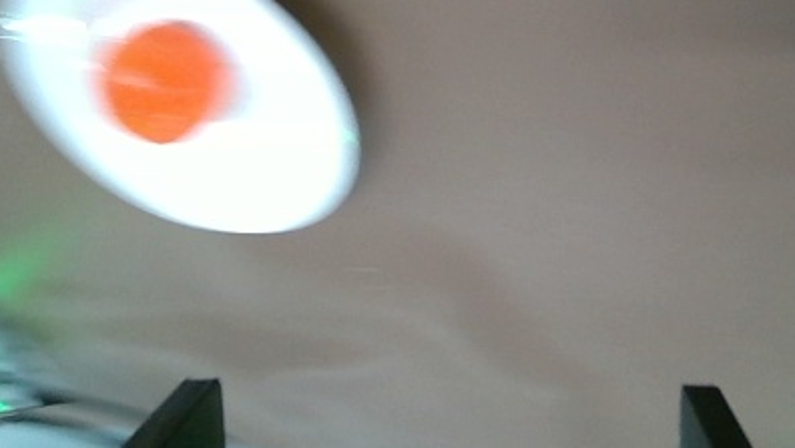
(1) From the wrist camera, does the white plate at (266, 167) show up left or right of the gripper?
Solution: left
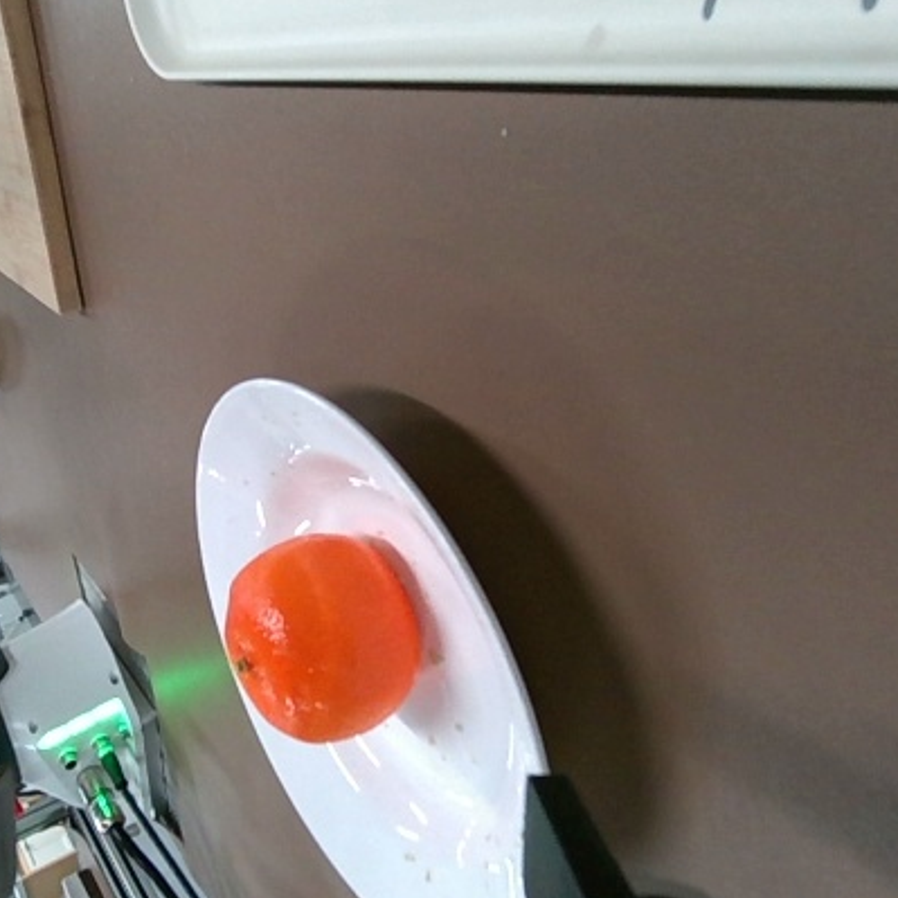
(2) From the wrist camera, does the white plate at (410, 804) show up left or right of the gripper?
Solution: right
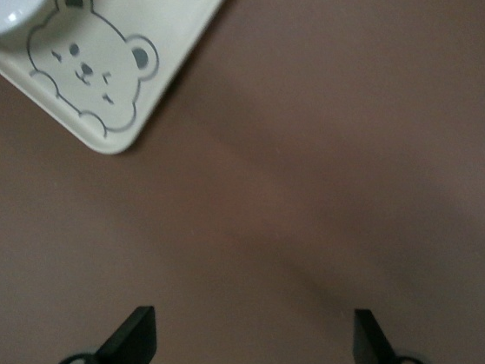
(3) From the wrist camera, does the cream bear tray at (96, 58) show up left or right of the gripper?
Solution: left
